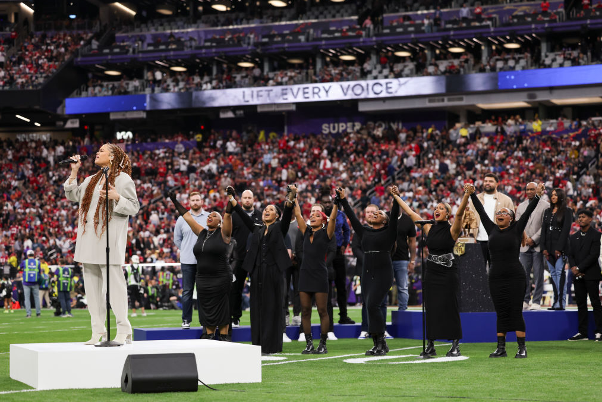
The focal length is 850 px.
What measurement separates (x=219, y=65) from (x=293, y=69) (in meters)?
4.18

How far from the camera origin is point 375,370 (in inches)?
362

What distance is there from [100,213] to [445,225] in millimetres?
4331

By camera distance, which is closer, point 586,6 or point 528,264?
point 528,264

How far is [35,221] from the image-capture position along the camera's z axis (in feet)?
119

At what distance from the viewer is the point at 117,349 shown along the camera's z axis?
7.77 metres

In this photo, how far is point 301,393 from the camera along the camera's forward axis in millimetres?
7188

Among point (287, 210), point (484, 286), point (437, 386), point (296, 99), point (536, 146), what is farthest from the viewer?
point (296, 99)

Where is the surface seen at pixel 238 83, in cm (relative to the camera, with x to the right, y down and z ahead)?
(-314, -590, 4259)

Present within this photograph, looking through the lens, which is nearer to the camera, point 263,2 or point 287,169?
point 287,169

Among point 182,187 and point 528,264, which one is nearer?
point 528,264

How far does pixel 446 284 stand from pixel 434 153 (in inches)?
1006

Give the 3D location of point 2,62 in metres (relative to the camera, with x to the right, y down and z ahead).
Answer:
(-15.85, -7.36, 44.89)

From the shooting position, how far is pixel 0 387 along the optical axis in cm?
772

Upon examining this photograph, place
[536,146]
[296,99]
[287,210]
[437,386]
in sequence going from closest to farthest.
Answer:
[437,386] < [287,210] < [536,146] < [296,99]

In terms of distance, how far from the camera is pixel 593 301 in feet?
42.2

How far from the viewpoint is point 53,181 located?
1579 inches

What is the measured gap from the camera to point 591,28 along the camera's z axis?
36448 millimetres

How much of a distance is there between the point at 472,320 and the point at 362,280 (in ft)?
9.79

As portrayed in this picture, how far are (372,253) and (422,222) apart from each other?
90 centimetres

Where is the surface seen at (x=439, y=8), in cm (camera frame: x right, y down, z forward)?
(683, -949, 4179)

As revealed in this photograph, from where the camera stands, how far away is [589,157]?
31.2 metres

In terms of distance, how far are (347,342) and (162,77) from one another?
3456cm
